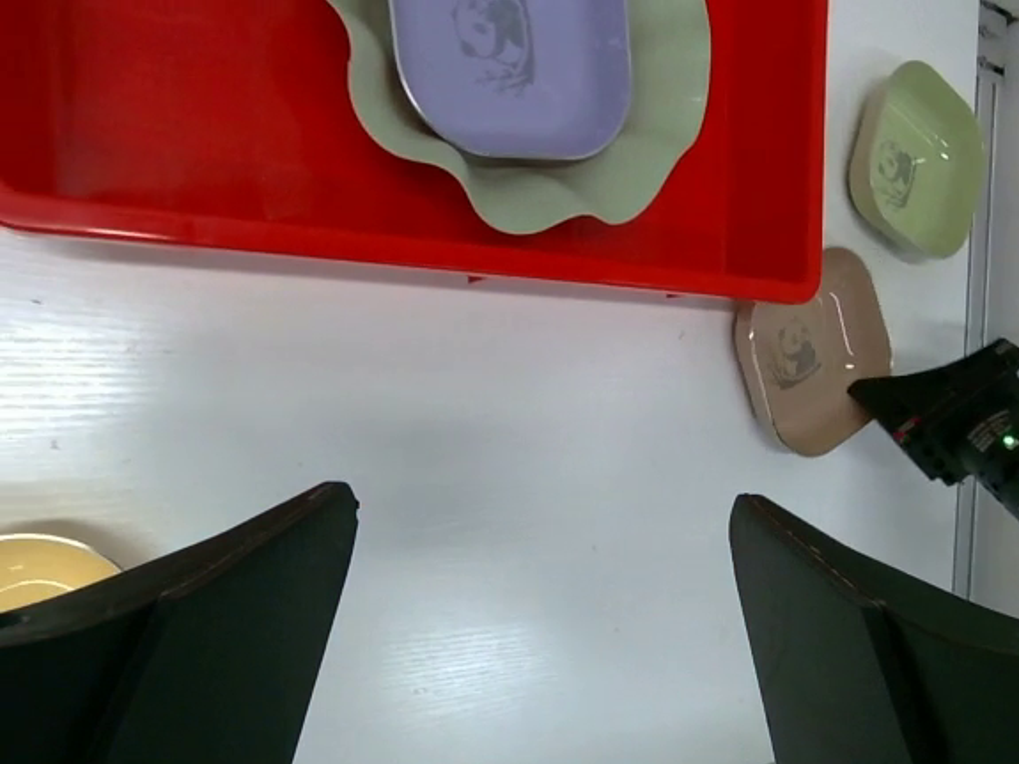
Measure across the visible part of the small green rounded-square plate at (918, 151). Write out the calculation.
Physical span ≈ 14.5 cm
Edge pixels: (898, 245), (940, 76)
Span in the image = √((940 − 898)² + (245 − 76)²) = 174 px
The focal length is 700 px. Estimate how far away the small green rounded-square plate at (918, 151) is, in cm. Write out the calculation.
Distance from the camera = focal length × physical span / span in the image = 700 × 14.5 / 174 = 58.3 cm
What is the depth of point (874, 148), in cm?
55.2
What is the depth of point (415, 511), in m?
0.402
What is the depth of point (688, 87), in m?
0.407
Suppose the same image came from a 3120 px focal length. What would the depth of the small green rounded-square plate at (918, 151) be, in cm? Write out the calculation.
Distance from the camera = focal length × physical span / span in the image = 3120 × 14.5 / 174 = 260.0 cm
